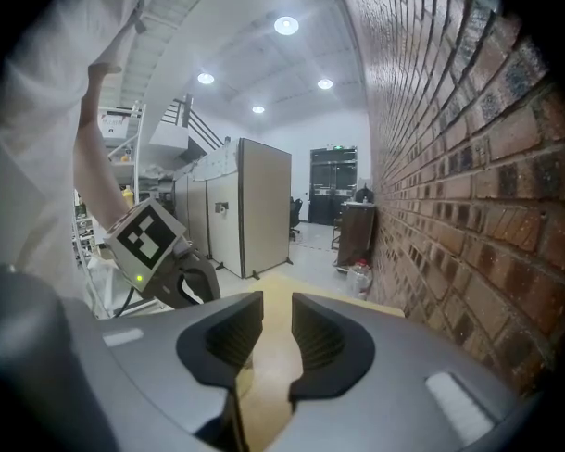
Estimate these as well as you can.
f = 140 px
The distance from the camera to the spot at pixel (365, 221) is 165.7 cm.
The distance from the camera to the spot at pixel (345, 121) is 443.4 cm.
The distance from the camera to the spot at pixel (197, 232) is 246.0 cm.
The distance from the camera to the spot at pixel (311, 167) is 547.1 cm.
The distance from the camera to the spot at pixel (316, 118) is 484.4 cm.
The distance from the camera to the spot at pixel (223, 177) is 170.2 cm.
